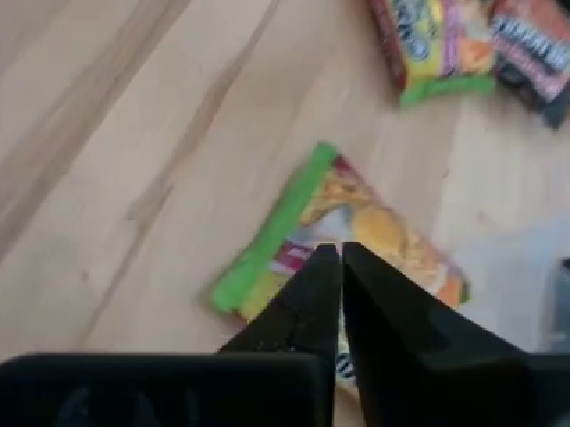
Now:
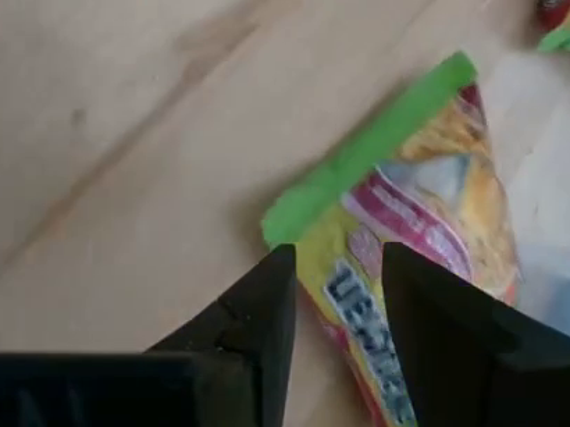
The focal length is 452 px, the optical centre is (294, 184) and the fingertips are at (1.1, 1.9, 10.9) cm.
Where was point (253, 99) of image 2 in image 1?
[186, 228]
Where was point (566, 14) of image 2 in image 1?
[407, 77]
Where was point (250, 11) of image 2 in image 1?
[166, 179]
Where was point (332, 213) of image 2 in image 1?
[265, 277]
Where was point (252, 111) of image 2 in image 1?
[187, 235]
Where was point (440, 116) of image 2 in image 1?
[321, 186]
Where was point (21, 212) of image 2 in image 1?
[68, 338]
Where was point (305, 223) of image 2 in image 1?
[246, 289]
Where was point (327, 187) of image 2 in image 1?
[256, 261]
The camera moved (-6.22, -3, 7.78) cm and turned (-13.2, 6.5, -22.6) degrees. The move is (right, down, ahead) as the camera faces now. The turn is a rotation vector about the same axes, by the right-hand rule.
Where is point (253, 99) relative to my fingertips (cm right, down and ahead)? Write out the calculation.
In image 1: (186, 228)
Lens distortion: small
Without the rotation = (186, 228) rotated by (13.2, -6.5, 22.6) degrees = (141, 68)
Parallax in x = 141 - 253 = -112 px
Pixels from centre = 141 - 294 = -153 px
Depth = (focal length × move right - pixels from centre × move ahead) / parallax = (452 × (-6.22) - (-153) × 7.78) / (-112) = (-2811.44 - (-1190.34)) / (-112) = -1621.1 / (-112) = 14.5 cm
Right of the camera = (x - centre x) × depth / focal length = (253 - 294) × 14.5 / 452 = -1.3 cm
Down from the camera = (y - centre y) × depth / focal length = (99 - 184) × 14.5 / 452 = -2.7 cm
Offset = (right, down, depth) - fingertips = (-1.3, -2.7, 14.5) - (1.1, 1.9, 10.9) = (-2.4, -4.6, 3.6) cm
Is that point where the fingertips would close? no
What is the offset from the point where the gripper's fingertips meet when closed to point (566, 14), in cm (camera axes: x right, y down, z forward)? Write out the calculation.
In image 1: (407, 77)
Lens distortion: small
Without the rotation = (407, 77) rotated by (13.2, -6.5, 22.6) degrees = (415, 12)
Parallax in x = 415 - 566 = -151 px
Pixels from centre = 415 - 294 = 121 px
Depth = (focal length × move right - pixels from centre × move ahead) / parallax = (452 × (-6.22) - 121 × 7.78) / (-151) = (-2811.44 - 941.38) / (-151) = -3752.82 / (-151) = 24.9 cm
Right of the camera ≈ 15.2 cm
Down from the camera ≈ -9.4 cm
Offset = (right, down, depth) - fingertips = (15.2, -9.4, 24.9) - (1.1, 1.9, 10.9) = (14.1, -11.3, 14.0) cm
Is that point where the fingertips would close? no
